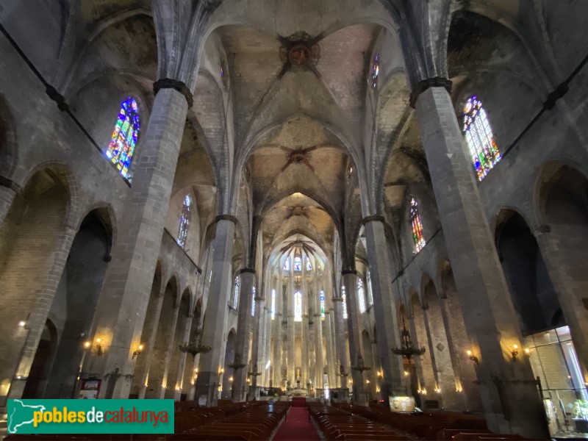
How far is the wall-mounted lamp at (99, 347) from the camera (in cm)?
728.5
